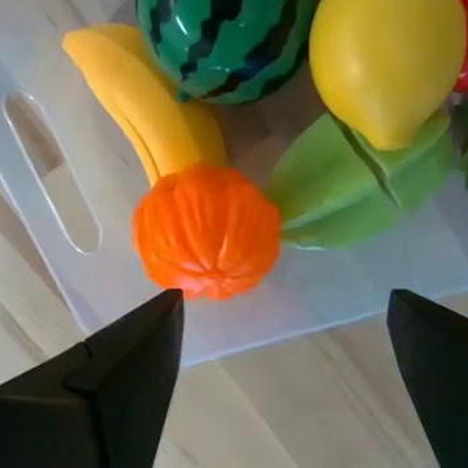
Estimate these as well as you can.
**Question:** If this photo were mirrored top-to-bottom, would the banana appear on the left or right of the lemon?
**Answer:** left

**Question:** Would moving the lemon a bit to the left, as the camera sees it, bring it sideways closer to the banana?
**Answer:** yes

